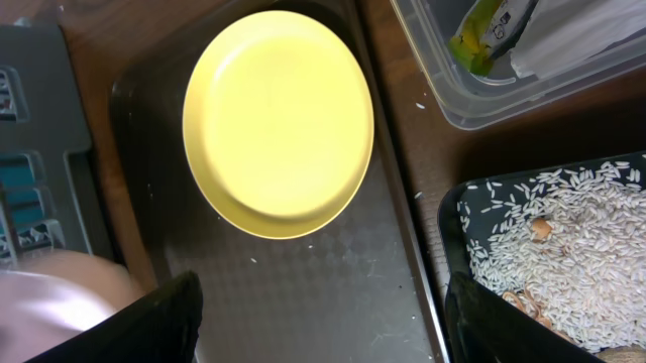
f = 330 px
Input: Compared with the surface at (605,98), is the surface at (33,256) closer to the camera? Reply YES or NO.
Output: NO
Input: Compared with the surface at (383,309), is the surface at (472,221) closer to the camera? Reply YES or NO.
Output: YES
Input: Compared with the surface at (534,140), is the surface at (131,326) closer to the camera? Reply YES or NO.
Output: YES
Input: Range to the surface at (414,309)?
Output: 25.6 cm
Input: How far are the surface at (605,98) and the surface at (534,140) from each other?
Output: 4.2 cm
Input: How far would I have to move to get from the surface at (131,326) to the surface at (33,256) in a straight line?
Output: 38.5 cm
